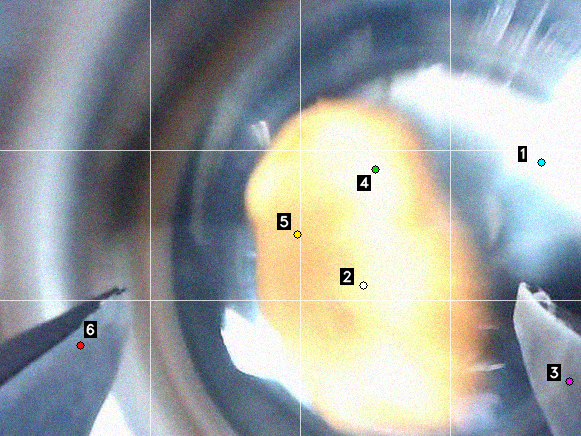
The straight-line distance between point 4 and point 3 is 0.082 m.
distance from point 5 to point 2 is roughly 0.027 m
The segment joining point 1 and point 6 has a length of 0.148 m.
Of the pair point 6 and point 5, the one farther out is point 5.
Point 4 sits 0.161 m from the camera.
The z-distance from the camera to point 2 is 0.155 m.
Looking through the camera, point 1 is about 0.177 m away.
